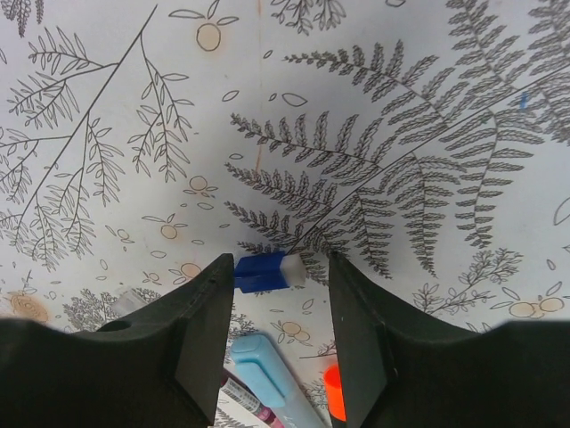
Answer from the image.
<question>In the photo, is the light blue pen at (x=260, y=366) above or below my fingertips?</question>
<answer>The light blue pen at (x=260, y=366) appears below the fingertips in the photo.</answer>
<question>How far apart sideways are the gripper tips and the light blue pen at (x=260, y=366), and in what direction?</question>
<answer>Roughly 1.1 cm to the left for the light blue pen at (x=260, y=366).</answer>
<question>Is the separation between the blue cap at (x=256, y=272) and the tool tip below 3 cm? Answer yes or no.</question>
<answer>Yes</answer>
